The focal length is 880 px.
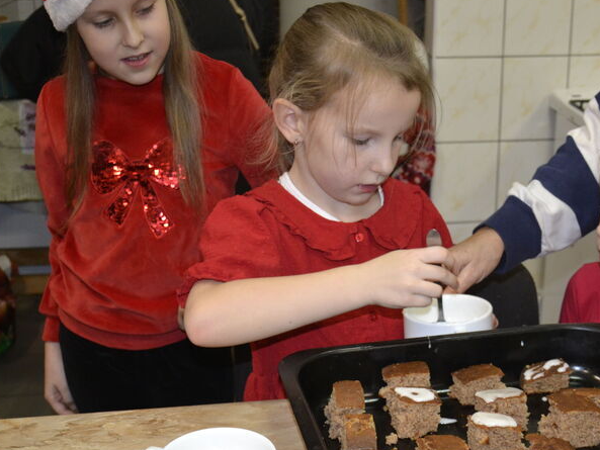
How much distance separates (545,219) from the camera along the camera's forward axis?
1.63 meters

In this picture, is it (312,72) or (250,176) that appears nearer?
(312,72)

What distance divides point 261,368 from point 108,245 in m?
0.46

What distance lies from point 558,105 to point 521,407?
2088mm

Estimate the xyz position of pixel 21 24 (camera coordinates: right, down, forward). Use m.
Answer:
(-0.96, -0.69, 3.15)

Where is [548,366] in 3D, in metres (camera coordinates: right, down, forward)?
(0.34, 0.20, 1.19)

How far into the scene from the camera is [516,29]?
9.95ft

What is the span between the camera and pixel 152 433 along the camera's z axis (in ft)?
3.74

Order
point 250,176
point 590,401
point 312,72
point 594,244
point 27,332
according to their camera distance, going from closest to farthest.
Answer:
1. point 590,401
2. point 312,72
3. point 250,176
4. point 594,244
5. point 27,332

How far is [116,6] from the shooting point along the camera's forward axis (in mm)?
1657

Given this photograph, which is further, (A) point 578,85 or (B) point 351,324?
(A) point 578,85

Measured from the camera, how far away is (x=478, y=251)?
1540 millimetres

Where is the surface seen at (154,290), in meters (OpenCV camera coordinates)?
(-0.29, 0.13, 1.76)

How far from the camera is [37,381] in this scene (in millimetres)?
3312

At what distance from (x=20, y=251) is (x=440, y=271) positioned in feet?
10.6

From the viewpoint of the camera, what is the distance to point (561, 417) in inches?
42.0

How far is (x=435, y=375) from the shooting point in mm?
1216

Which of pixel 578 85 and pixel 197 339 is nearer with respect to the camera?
pixel 197 339

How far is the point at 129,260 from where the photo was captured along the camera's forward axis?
68.9 inches

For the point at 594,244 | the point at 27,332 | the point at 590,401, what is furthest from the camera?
the point at 27,332

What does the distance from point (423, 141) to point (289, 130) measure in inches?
15.2

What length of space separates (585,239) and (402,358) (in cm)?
191

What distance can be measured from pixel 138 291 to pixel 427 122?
0.66m
